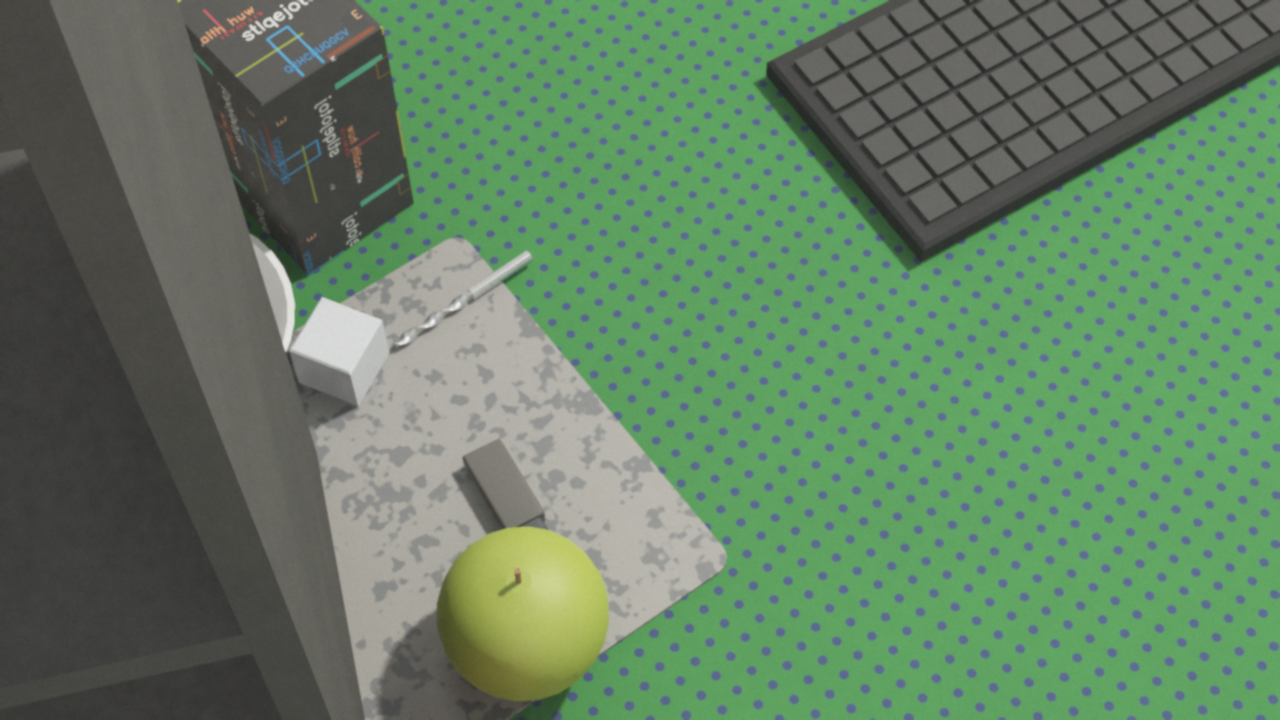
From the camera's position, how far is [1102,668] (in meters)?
0.841

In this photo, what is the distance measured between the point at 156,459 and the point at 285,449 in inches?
3.71

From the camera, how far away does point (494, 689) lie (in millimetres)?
798

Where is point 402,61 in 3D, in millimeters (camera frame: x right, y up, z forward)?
(-118, 149, 1002)

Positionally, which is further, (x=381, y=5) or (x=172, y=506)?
(x=381, y=5)

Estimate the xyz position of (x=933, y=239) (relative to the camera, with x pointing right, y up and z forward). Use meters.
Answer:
(0.136, 0.056, 0.932)

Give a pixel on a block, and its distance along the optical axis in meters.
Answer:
[339,351], 0.881 meters

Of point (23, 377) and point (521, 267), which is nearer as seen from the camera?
point (23, 377)

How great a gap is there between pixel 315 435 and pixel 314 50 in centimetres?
17.2

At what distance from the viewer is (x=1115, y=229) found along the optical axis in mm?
951

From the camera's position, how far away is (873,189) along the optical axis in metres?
0.948

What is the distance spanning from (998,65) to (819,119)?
0.309ft

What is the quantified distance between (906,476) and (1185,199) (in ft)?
0.674

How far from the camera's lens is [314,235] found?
918mm

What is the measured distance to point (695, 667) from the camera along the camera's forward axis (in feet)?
2.762

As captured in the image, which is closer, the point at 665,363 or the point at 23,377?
the point at 23,377

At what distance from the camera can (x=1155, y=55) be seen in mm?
983

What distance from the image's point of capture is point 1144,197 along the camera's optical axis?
3.150ft
